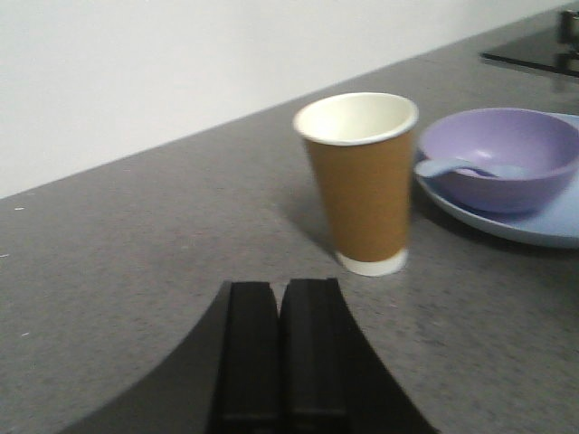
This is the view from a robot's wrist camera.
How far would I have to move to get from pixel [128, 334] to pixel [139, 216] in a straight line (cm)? 18.5 centimeters.
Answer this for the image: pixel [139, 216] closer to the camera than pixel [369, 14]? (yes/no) Yes.
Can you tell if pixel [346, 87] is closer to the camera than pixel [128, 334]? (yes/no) No.
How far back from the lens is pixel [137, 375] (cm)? 32.1 centimeters.
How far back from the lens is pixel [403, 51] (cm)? 81.1 centimeters.
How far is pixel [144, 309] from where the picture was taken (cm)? 38.0 centimeters.
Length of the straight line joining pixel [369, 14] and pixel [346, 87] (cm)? 12.4 centimeters.
